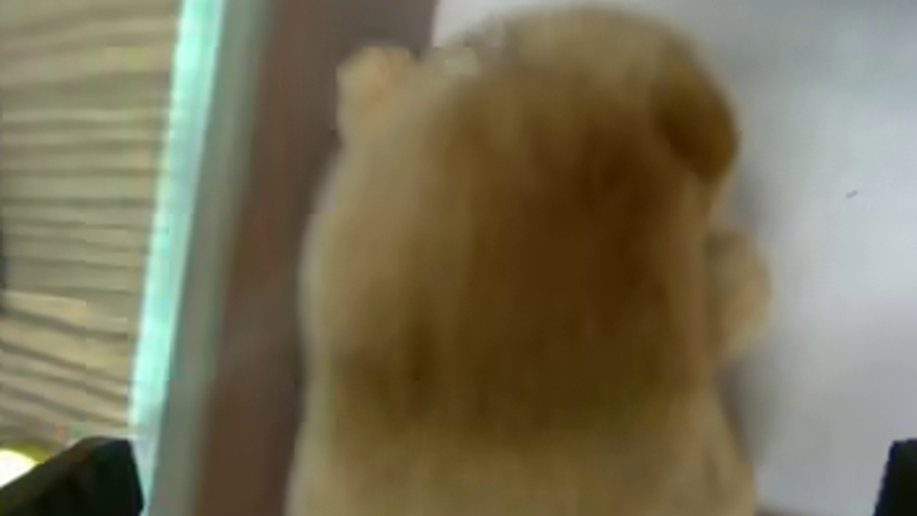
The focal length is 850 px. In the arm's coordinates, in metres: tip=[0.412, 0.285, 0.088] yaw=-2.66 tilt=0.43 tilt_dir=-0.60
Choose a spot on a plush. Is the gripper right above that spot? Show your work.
Plush: pixel (543, 314)
Spot straight below the gripper: (534, 412)
Gap right in the picture ≈ 0.001 m
Gap up in the picture ≈ 0.014 m
Picture right, in the arm's axes = (cos(yaw), sin(yaw)) = (cos(-2.66), sin(-2.66)) = (-0.886, -0.463)
Picture up, in the arm's axes = (-sin(yaw), cos(yaw)) = (0.463, -0.886)
Move = gap right · picture right + gap up · picture up = 0.001 · (-0.886, -0.463) + 0.014 · (0.463, -0.886) = (0.006, -0.013) m
Goal = tip + move = (0.412, 0.285) + (0.006, -0.013) = (0.418, 0.272) m
Distance to move = √(0.006² + (-0.013)²) = 0.014 m
Lined up (within 0.02 m)? 0.014 < 0.02, so yes
